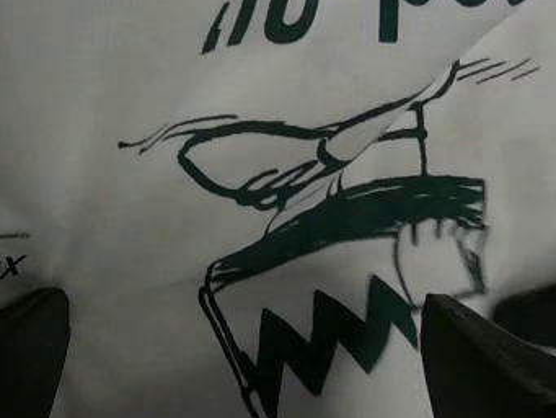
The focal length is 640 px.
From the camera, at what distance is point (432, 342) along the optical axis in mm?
139

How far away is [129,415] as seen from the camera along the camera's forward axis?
0.582 feet

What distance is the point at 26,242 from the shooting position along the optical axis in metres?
0.145

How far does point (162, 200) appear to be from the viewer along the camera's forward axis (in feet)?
0.535

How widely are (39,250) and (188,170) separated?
0.137 ft

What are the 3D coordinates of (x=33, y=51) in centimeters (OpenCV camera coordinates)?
(-5.0, -3.2, 13.2)

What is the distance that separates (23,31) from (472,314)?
0.347ft

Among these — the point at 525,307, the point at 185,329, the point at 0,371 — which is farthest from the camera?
the point at 525,307

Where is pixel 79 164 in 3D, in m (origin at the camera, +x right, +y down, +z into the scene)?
(-0.046, -0.010, 0.146)

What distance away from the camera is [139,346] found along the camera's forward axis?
174 mm

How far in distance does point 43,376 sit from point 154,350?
0.148 ft

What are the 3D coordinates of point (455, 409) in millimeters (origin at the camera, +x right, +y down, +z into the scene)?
(33, 38, 120)

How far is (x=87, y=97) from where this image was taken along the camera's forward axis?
0.465ft

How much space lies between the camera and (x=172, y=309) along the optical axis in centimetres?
17.7

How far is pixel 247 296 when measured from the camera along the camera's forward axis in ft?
0.627

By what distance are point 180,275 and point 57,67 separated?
0.066 metres

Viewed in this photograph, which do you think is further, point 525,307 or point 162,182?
point 525,307

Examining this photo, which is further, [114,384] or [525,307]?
[525,307]

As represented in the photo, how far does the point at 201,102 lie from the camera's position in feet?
0.529

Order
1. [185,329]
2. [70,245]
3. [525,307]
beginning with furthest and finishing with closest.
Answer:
1. [525,307]
2. [185,329]
3. [70,245]

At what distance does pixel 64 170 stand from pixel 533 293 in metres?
0.165

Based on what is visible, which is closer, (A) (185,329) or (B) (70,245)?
(B) (70,245)

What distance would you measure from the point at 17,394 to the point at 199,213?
0.068 metres
